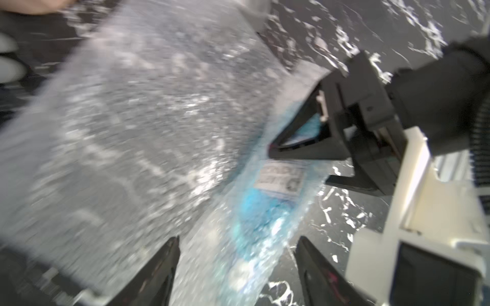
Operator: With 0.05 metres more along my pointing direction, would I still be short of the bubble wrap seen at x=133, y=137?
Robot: yes
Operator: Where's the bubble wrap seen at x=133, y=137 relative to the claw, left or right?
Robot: left
